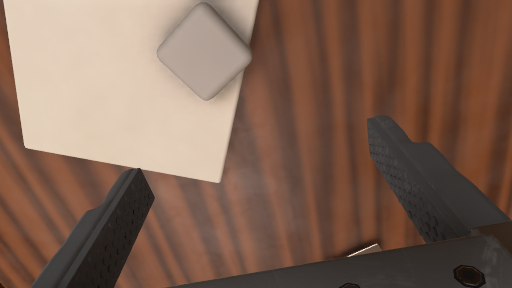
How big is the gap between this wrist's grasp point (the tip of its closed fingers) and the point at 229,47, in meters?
0.12

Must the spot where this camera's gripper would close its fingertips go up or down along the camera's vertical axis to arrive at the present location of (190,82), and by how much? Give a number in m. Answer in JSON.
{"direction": "up", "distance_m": 0.059}

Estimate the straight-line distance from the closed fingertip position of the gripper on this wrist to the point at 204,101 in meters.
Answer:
0.15

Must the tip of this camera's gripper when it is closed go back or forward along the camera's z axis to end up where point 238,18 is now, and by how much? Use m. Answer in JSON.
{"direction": "forward", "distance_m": 0.100}

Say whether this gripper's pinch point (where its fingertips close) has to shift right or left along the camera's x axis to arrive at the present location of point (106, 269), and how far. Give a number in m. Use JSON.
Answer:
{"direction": "left", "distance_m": 0.054}

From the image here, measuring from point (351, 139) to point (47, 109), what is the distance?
0.965 ft

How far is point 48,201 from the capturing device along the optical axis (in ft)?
1.16

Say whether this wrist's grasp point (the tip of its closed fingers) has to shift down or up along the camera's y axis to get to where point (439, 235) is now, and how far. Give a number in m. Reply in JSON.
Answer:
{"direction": "down", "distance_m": 0.017}

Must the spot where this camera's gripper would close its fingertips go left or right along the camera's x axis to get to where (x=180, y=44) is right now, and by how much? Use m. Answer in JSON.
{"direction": "left", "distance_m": 0.057}

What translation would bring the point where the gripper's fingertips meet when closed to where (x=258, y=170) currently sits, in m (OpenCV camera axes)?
(0.004, 0.020, 0.180)

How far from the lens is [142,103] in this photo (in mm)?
290

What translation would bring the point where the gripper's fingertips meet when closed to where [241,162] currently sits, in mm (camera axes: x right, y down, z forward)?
(-14, 11, 176)

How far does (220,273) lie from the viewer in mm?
412

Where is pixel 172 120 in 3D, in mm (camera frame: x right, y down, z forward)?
(-80, -22, 298)

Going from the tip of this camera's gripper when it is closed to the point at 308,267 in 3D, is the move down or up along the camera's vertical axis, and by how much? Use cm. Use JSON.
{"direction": "down", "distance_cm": 1.7}

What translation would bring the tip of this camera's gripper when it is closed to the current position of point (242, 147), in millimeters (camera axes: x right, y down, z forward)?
(-13, -5, 167)

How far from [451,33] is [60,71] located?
341mm

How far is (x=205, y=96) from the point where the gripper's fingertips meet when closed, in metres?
0.13

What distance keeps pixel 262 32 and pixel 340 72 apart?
3.12 inches

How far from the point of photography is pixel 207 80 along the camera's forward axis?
0.843 ft
